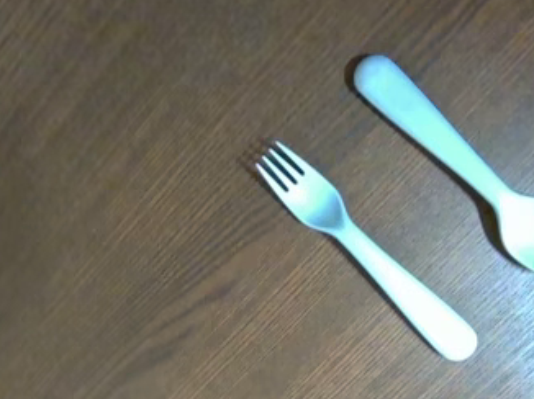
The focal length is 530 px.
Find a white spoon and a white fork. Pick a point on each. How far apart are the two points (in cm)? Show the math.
White spoon: pixel (469, 167), depth ≈ 28.0 cm
White fork: pixel (364, 249), depth ≈ 29.2 cm
Offset in the image plane ≈ 6.8 cm
Depth offset = 29.2 − 28.0 = 1.2 cm
Total distance = √(offset in the image plane² + depth offset²) = √(6.8² + 1.2²) = 6.9 cm
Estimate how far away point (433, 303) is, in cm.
29.5
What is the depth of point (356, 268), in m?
0.30
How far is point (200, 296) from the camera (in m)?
0.31
